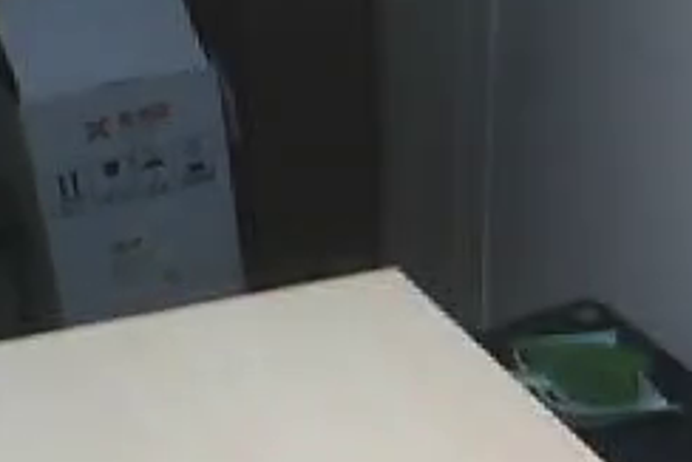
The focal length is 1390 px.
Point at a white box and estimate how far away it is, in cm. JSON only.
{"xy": [120, 109], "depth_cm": 146.3}
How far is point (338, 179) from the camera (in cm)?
181.9
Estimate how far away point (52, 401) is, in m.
0.726
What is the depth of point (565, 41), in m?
1.354
